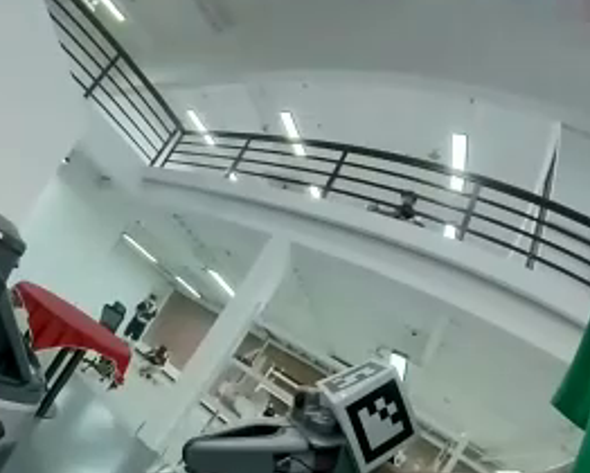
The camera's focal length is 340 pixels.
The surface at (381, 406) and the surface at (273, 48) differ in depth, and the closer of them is the surface at (381, 406).
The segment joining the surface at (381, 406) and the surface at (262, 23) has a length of 20.9 ft.
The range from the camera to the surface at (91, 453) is 5.7 ft.
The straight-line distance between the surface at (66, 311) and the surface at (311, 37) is 16.4 ft.
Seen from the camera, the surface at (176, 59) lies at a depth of 20.6 ft.
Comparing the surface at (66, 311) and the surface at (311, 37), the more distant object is the surface at (311, 37).
